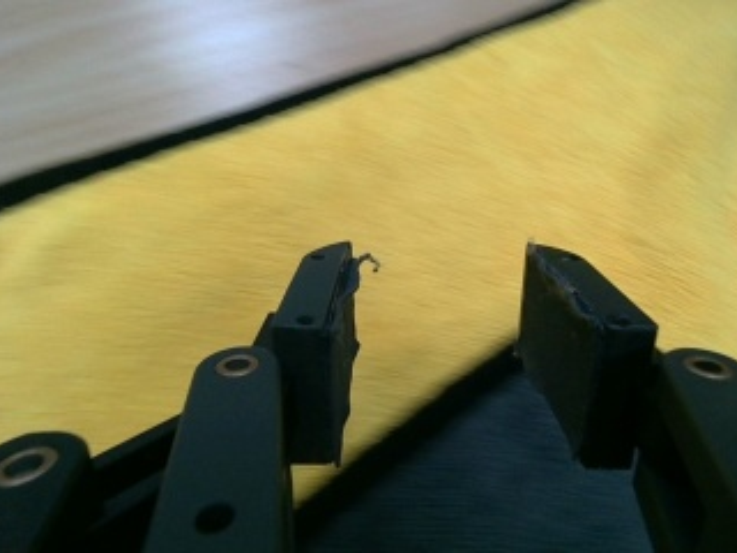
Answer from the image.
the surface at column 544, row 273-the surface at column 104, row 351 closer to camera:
surface at column 544, row 273
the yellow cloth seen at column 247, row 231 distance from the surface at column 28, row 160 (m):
0.08
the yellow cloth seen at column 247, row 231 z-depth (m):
0.16
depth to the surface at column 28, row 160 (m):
0.17
